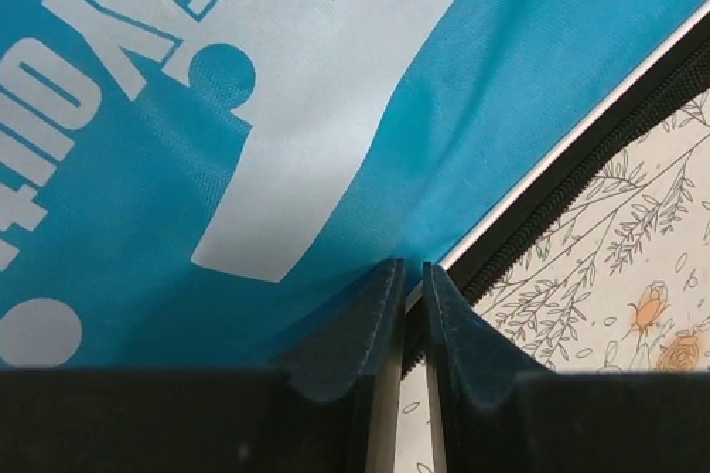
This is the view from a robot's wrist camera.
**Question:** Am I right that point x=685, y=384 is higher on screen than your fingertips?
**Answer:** No.

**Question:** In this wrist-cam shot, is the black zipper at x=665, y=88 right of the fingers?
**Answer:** yes

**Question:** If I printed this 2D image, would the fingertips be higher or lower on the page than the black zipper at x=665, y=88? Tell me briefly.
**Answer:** The fingertips are lower in the 2D image.

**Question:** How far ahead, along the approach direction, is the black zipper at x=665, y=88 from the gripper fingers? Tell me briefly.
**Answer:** Close to 2.6in.

